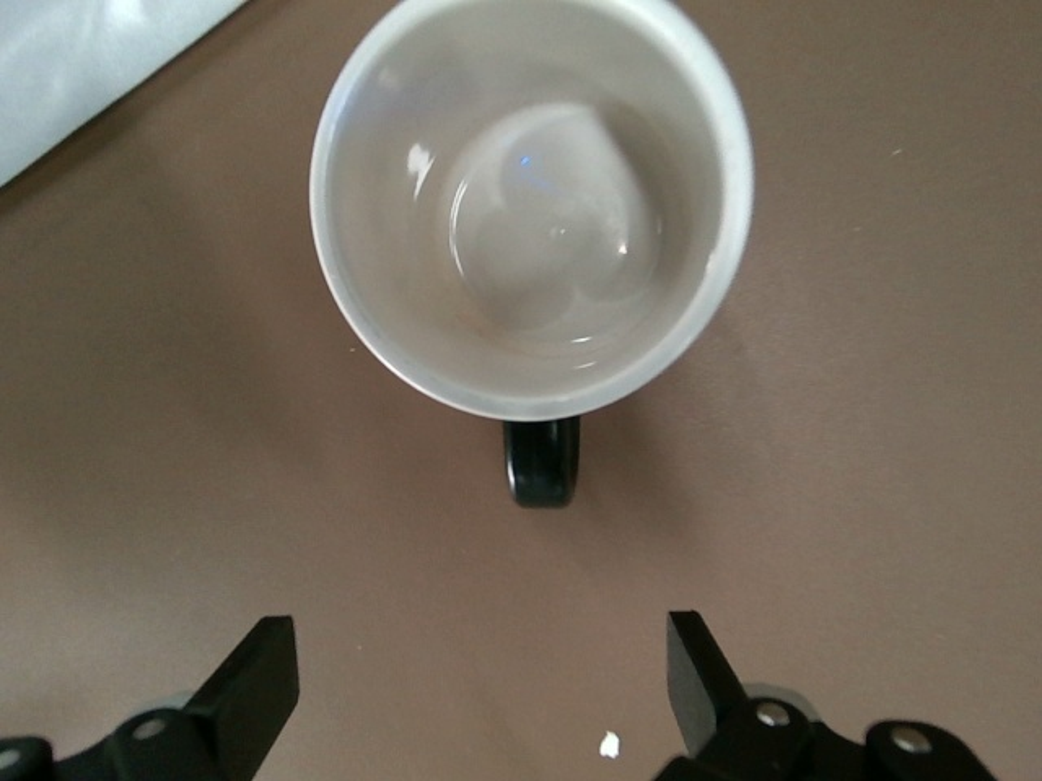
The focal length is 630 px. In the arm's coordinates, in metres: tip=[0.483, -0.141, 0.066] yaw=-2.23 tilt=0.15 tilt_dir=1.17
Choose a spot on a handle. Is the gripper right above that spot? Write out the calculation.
Handle: pixel (541, 448)
Spot straight below the gripper: (522, 523)
Offset right in the picture ≈ 0.011 m
Offset up in the picture ≈ 0.038 m
Picture right, in the arm's axes = (cos(yaw), sin(yaw)) = (cos(-2.23), sin(-2.23)) = (-0.612, -0.790)
Picture up, in the arm's axes = (-sin(yaw), cos(yaw)) = (0.790, -0.612)
Move = offset right · picture right + offset up · picture up = 0.011 · (-0.612, -0.790) + 0.038 · (0.790, -0.612) = (0.023, -0.032) m
Target = tip + move = (0.483, -0.141) + (0.023, -0.032) = (0.506, -0.173) m
Distance to move = √(0.023² + (-0.032)²) = 0.039 m
Lined up (within 0.02 m)? 0.039 ≥ 0.02, so no
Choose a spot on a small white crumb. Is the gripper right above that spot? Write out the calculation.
Small white crumb: pixel (609, 747)
Spot straight below the gripper: (522, 523)
Offset right in the picture ≈ 0.033 m
Offset up in the picture ≈ -0.090 m
Picture right, in the arm's axes = (cos(yaw), sin(yaw)) = (cos(-2.23), sin(-2.23)) = (-0.612, -0.790)
Picture up, in the arm's axes = (-sin(yaw), cos(yaw)) = (0.790, -0.612)
Move = offset right · picture right + offset up · picture up = 0.033 · (-0.612, -0.790) + (-0.090) · (0.790, -0.612) = (-0.091, 0.029) m
Target = tip + move = (0.483, -0.141) + (-0.091, 0.029) = (0.392, -0.112) m
Distance to move = √((-0.091)² + 0.029²) = 0.096 m
Lined up (within 0.02 m)? 0.096 ≥ 0.02, so no
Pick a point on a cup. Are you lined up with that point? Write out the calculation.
Cup: pixel (533, 163)
Spot straight below the gripper: (522, 523)
Offset right in the picture ≈ 0.006 m
Offset up in the picture ≈ 0.128 m
Picture right, in the arm's axes = (cos(yaw), sin(yaw)) = (cos(-2.23), sin(-2.23)) = (-0.612, -0.790)
Picture up, in the arm's axes = (-sin(yaw), cos(yaw)) = (0.790, -0.612)
Move = offset right · picture right + offset up · picture up = 0.006 · (-0.612, -0.790) + 0.128 · (0.790, -0.612) = (0.097, -0.083) m
Target = tip + move = (0.483, -0.141) + (0.097, -0.083) = (0.580, -0.224) m
Distance to move = √(0.097² + (-0.083)²) = 0.128 m
Lined up (within 0.02 m)? 0.128 ≥ 0.02, so no
